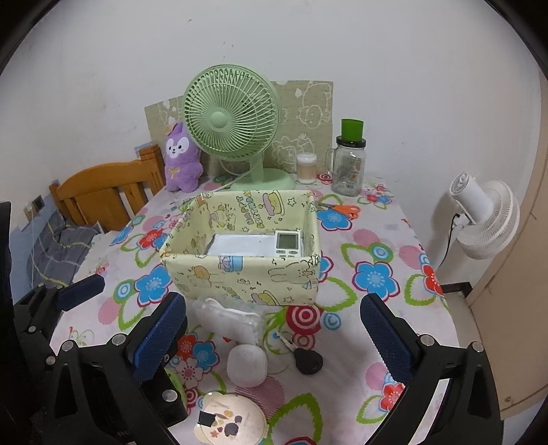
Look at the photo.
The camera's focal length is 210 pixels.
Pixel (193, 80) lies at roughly 31.8 centimetres from the camera.
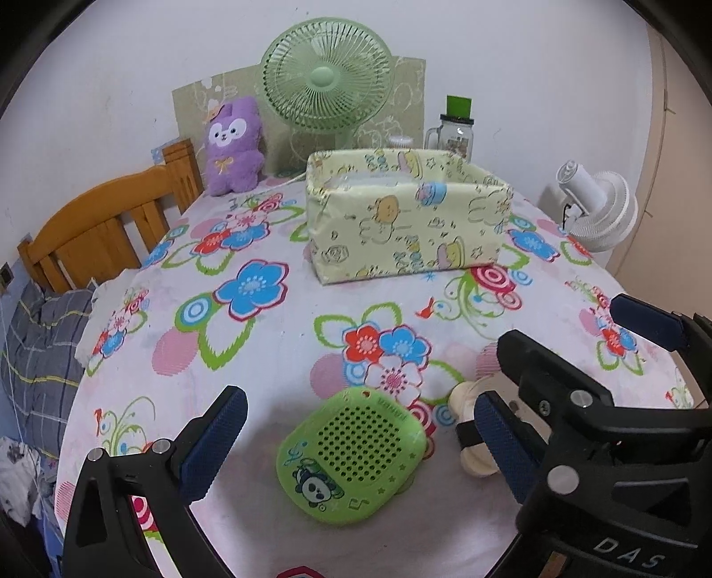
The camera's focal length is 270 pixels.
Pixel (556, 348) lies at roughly 20.1 centimetres from the camera.
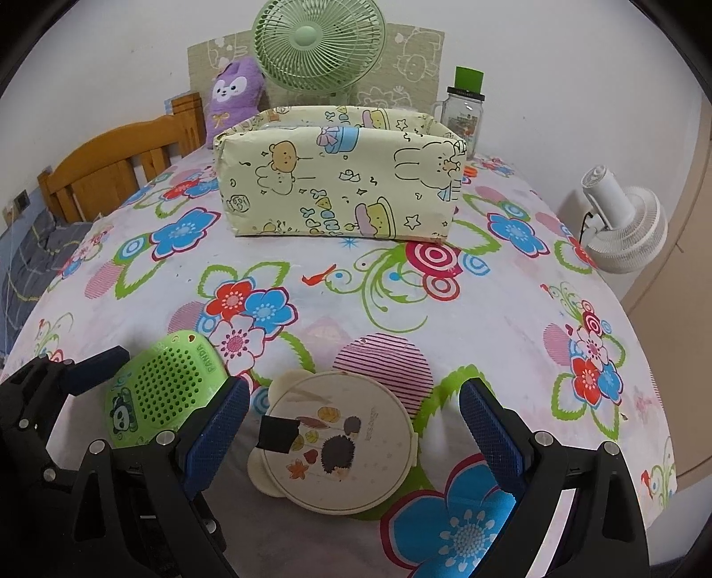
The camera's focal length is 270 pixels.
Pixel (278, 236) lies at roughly 23.7 centimetres from the camera.
